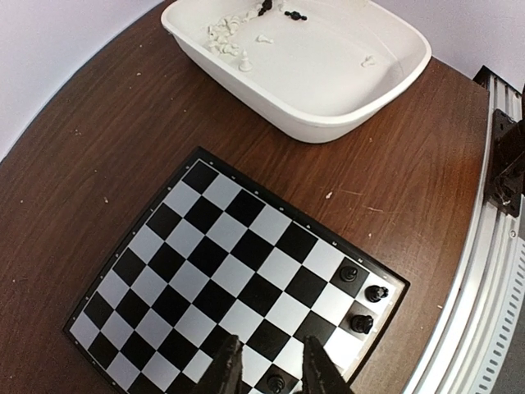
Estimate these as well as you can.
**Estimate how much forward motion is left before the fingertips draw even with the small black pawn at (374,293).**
Roughly 12.4 cm.

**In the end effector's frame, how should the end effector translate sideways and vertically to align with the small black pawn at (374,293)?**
The alignment correction needed for the small black pawn at (374,293) in gripper coordinates is 9.7 cm right and 9.0 cm down.

